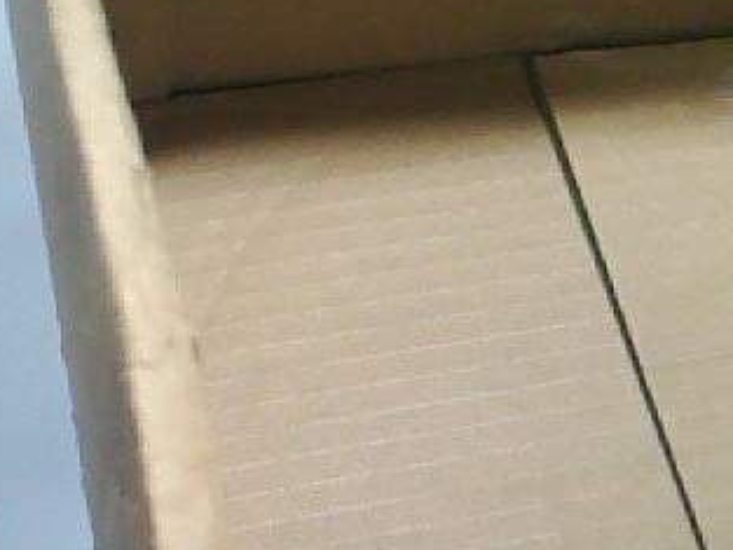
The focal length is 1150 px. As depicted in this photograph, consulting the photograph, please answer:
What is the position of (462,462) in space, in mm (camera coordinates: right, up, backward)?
(24, -48, -302)

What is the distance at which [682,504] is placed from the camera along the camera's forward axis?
0.314 meters

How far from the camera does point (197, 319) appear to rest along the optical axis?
32.9cm

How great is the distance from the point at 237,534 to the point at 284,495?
17 millimetres

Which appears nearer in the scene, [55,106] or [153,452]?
[153,452]

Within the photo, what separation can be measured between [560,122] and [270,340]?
0.114 m

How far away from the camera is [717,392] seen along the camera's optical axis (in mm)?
330

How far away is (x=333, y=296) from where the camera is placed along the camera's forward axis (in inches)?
12.37

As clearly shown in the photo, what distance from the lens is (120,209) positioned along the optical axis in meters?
0.106

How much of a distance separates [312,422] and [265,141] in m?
0.085

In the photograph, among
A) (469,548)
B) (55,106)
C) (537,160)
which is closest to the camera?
(55,106)

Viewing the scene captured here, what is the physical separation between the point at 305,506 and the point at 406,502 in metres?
0.025

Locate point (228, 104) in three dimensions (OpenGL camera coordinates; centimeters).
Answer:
(-4.0, 5.0, -33.6)

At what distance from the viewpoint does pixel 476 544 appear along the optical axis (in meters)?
0.293

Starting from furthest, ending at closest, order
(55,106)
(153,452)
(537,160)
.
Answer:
(537,160) → (55,106) → (153,452)

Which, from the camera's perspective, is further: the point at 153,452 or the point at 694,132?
the point at 694,132

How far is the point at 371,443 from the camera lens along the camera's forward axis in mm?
297

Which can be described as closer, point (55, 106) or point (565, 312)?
point (55, 106)

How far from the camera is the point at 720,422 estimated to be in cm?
32.7

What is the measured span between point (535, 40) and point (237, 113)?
3.65 inches

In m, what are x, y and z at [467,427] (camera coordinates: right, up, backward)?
(0.026, -0.040, -0.307)

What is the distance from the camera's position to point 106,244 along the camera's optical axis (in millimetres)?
105

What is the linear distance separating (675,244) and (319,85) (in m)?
0.110
